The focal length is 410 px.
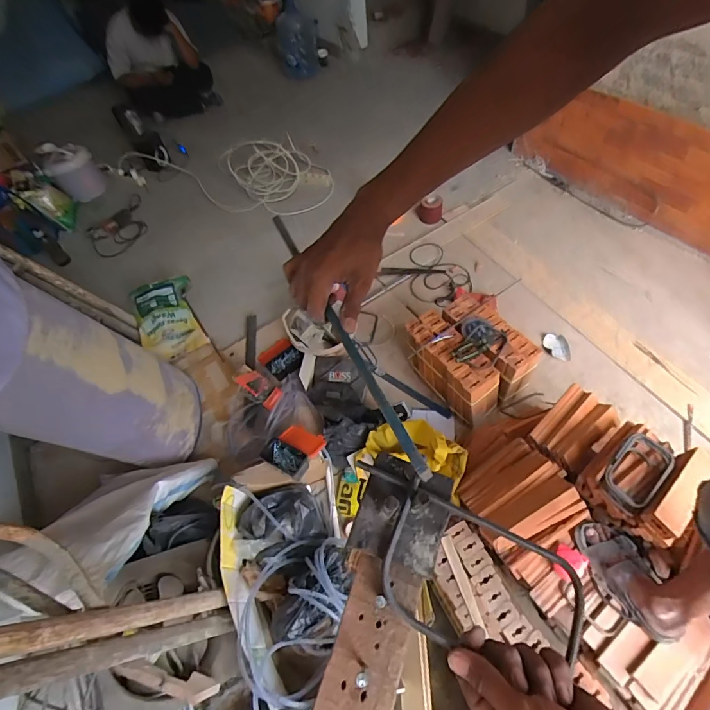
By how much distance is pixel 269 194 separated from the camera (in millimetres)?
2215

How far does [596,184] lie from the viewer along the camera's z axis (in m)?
1.964

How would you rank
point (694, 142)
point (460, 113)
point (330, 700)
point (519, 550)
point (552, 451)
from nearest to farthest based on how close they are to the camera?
point (330, 700)
point (460, 113)
point (519, 550)
point (552, 451)
point (694, 142)

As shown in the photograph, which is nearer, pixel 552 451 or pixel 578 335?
pixel 552 451

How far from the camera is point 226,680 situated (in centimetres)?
104.1

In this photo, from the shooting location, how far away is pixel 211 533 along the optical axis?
1.220 metres

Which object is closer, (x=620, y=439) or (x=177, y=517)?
(x=620, y=439)

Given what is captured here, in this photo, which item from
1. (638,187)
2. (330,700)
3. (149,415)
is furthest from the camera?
(638,187)

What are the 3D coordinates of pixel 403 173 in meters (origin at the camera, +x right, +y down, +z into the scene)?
(0.049, -0.184, 0.414)

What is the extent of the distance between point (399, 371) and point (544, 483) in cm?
70.4

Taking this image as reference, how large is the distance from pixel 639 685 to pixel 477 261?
148.1cm

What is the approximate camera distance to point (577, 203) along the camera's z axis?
1995 millimetres

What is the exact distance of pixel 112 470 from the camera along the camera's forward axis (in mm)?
1457

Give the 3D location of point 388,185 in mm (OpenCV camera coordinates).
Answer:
(34, -174, 419)

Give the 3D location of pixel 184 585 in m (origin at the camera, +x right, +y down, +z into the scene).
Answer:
(-0.476, 0.645, 1.141)

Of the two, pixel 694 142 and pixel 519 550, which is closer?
pixel 519 550

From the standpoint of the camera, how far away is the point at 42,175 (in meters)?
2.100

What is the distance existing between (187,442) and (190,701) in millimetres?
710

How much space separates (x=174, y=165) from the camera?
2.473 metres

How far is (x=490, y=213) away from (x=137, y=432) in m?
1.777

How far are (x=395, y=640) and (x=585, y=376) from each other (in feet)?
4.594

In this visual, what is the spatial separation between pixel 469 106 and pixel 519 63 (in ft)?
0.163

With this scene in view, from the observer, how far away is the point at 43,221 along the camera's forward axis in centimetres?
204.2
